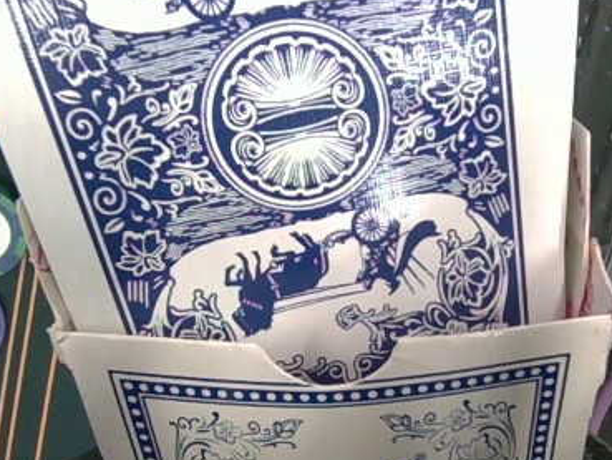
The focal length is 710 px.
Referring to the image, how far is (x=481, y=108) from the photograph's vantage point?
8.3 cm

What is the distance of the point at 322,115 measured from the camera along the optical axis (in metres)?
0.082

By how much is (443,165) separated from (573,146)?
0.059 ft

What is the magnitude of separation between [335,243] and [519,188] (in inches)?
0.93

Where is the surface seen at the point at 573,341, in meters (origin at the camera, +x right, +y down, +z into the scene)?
(0.031, 0.013, 0.078)

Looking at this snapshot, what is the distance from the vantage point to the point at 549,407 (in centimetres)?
8.3

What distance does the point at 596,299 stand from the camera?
87mm

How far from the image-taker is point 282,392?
0.268ft

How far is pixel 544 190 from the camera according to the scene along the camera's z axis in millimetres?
86

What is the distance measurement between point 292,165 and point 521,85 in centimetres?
2.8

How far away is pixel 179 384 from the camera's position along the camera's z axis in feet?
0.275

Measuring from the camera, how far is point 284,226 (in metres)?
0.085

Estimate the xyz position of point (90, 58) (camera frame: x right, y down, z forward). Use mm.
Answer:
(-22, -18, 79)

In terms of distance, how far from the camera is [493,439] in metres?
0.084

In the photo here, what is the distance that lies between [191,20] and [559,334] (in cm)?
5.3

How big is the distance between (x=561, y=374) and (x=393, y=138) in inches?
1.34

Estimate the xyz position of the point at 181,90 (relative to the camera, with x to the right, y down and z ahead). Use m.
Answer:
(-0.013, -0.015, 0.080)
